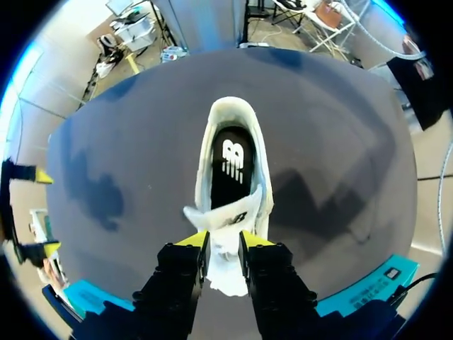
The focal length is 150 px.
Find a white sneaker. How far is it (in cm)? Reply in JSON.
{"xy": [233, 189], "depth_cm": 21.0}
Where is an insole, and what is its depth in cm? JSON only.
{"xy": [233, 148], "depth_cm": 20.7}
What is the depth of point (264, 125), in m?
0.252
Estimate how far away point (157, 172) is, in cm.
26.0
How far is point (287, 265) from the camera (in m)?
0.071
